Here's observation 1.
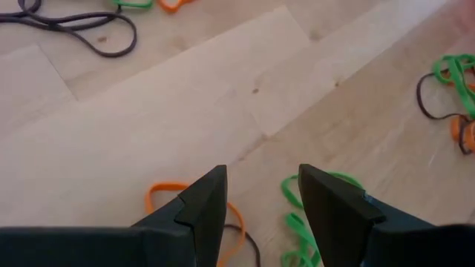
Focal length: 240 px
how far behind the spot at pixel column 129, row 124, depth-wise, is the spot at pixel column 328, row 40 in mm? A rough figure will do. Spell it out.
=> seventy-four millimetres
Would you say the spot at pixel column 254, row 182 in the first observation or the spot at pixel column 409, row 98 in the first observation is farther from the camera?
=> the spot at pixel column 409, row 98 in the first observation
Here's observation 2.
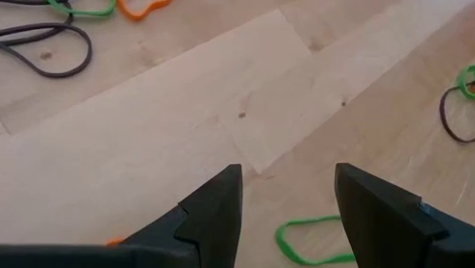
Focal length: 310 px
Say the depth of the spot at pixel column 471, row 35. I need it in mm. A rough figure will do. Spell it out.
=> three hundred nineteen millimetres
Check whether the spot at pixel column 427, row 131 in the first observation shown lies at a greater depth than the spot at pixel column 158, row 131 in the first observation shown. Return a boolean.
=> true
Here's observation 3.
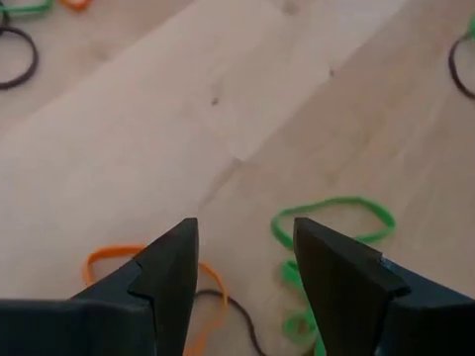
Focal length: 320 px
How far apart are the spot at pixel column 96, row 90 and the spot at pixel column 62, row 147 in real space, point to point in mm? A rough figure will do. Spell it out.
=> thirty-six millimetres
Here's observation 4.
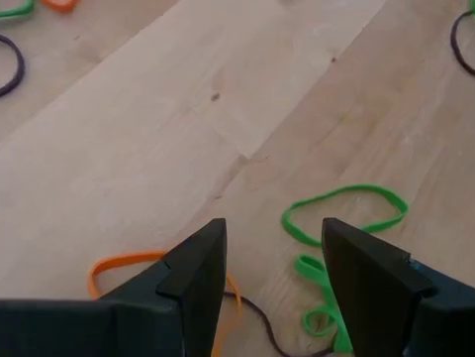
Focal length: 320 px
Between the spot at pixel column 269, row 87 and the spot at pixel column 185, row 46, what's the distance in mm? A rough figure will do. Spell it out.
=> fifty-four millimetres
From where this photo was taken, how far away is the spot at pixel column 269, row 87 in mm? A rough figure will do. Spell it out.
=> one hundred ninety-two millimetres
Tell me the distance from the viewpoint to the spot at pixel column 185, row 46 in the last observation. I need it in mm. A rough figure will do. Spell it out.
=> one hundred eighty-six millimetres
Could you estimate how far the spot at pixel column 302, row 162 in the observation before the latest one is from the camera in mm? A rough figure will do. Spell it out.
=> one hundred ninety-five millimetres
